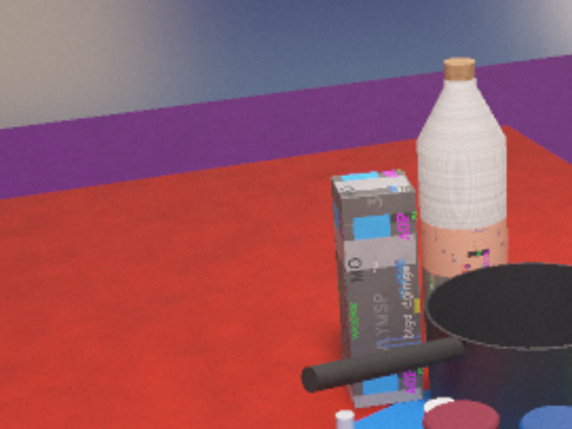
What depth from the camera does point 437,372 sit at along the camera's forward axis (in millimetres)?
1249

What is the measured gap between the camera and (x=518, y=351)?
3.851ft

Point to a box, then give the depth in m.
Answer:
[378, 277], 1.293 m

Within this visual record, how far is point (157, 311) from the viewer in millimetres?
1602

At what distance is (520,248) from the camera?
1.704 meters

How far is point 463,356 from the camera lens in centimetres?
120.3

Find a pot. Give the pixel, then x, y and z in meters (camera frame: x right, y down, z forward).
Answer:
(518, 320), at (0.234, 0.106, 1.372)

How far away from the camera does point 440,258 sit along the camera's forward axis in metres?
1.363

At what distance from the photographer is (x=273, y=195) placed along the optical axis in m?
1.957
